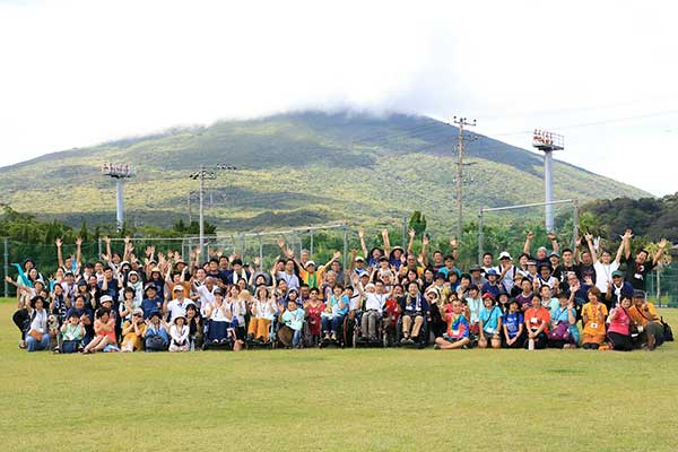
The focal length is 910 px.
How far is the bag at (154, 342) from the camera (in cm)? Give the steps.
Opposite edges: (144, 343), (168, 343)
Actual span ≈ 40.2 cm
Span in pixels = 168 − 144 = 24 px
Distance from the camera = focal length × actual span / span in pixels = 910 × 40.2 / 24 = 1524.2 cm
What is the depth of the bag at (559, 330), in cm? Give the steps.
Opposite edges: (549, 334), (571, 334)
Actual span ≈ 33.7 cm
Span in pixels = 571 − 549 = 22 px
Distance from the camera = focal length × actual span / span in pixels = 910 × 33.7 / 22 = 1394.0 cm
